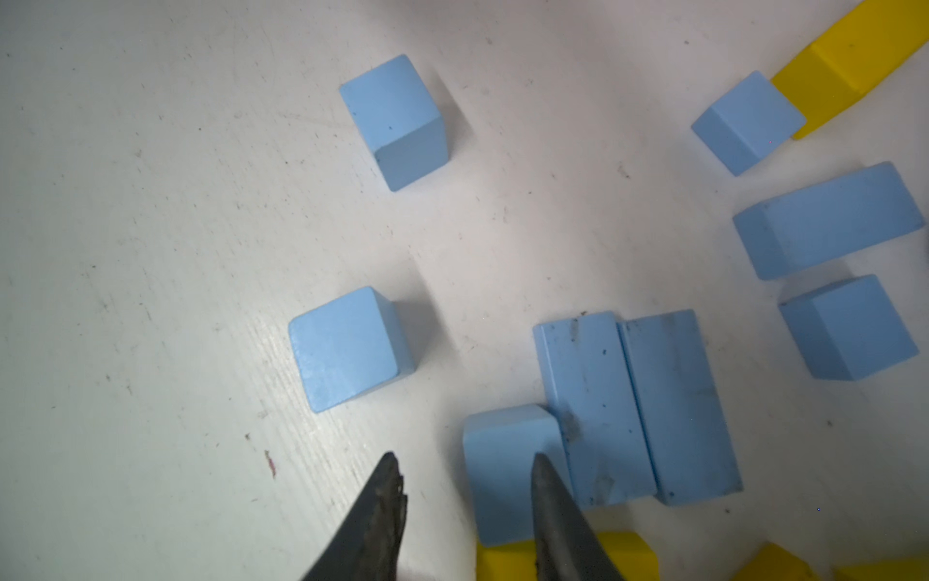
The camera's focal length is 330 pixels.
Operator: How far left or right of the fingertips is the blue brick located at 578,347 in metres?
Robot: right: 0.041
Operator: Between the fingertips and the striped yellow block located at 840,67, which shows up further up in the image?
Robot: the striped yellow block located at 840,67
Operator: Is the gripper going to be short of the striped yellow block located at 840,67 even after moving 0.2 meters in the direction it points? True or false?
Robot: false
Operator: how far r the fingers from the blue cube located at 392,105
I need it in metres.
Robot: 0.122
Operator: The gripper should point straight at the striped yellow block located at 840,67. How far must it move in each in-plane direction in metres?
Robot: right: 0.147; up: 0.104
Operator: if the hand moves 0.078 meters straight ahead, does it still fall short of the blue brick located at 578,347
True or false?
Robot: false
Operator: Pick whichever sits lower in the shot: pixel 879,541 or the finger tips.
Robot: pixel 879,541
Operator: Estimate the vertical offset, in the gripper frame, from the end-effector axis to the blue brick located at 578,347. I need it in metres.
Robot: up: 0.015
